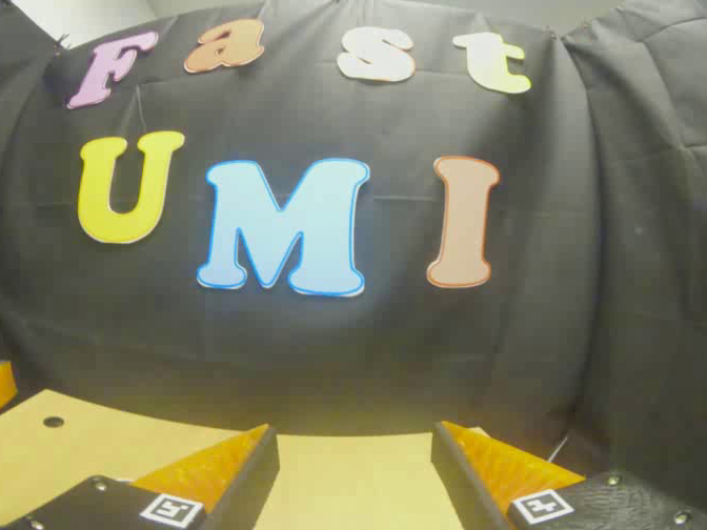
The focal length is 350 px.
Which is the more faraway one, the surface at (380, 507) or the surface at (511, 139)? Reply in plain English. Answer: My answer is the surface at (511, 139).
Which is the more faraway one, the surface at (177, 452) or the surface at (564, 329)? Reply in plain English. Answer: My answer is the surface at (564, 329).
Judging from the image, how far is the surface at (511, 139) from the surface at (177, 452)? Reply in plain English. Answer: I'd say 49.3 inches.
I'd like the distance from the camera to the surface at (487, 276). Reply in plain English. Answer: Around 31.7 inches.
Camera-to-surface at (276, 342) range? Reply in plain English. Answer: Depth: 29.9 inches.
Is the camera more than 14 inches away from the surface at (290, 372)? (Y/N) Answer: Y
